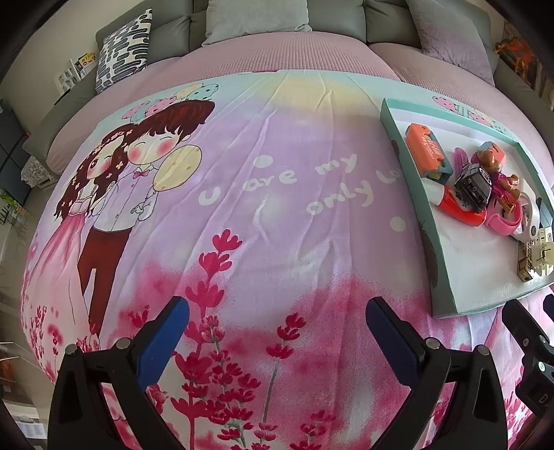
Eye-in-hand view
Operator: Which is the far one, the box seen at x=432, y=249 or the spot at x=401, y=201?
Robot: spot at x=401, y=201
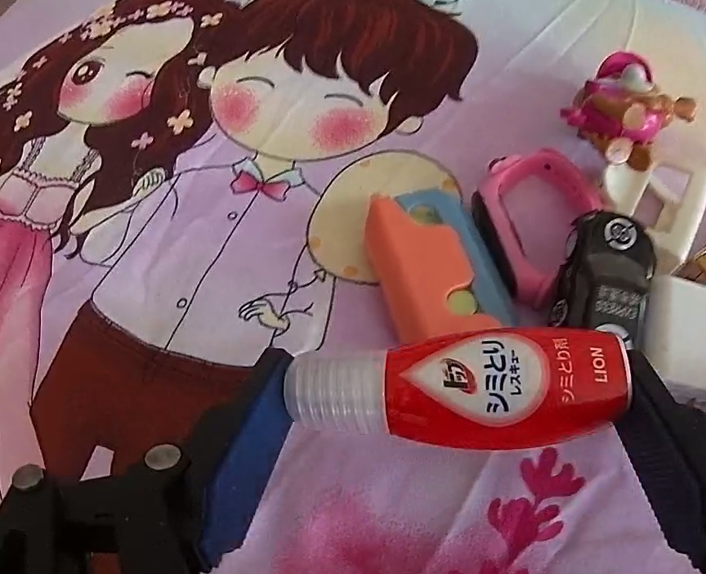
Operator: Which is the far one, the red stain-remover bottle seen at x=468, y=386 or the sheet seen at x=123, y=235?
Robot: sheet
